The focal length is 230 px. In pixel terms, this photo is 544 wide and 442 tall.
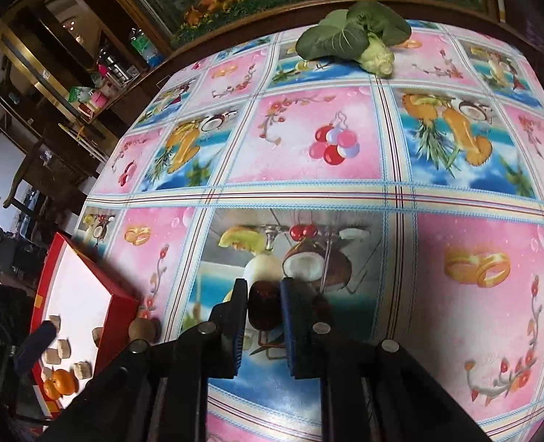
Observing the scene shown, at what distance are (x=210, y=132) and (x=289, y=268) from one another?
18.8 centimetres

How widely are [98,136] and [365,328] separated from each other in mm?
2351

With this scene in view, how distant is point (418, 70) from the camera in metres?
0.175

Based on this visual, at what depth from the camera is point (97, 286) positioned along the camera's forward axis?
187 millimetres

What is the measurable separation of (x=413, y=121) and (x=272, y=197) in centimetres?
13.6

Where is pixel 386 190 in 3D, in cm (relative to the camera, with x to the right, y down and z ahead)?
(7.3, -2.0, 13.0)

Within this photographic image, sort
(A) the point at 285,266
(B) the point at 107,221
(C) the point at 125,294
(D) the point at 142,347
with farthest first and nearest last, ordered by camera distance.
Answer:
(B) the point at 107,221
(C) the point at 125,294
(A) the point at 285,266
(D) the point at 142,347

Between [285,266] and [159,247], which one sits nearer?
[285,266]

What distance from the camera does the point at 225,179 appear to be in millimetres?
189

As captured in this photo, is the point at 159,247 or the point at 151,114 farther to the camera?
the point at 151,114

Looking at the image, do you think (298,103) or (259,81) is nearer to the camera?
(298,103)

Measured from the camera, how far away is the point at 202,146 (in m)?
0.230

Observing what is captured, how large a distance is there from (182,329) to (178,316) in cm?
1.1

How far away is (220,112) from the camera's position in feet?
0.832

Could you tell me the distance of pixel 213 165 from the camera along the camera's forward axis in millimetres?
204

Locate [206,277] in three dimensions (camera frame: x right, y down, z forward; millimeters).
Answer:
(-46, 39, 151)

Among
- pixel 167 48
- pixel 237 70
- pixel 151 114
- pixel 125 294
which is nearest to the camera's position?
pixel 125 294

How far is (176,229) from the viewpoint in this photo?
0.602 ft

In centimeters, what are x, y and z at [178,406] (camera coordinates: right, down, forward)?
(-2.4, 4.8, 4.0)

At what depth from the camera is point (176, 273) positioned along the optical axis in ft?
0.532

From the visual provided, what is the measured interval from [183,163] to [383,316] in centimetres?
22.9

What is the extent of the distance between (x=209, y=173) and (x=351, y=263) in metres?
0.148

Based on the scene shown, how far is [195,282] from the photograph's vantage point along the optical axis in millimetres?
152
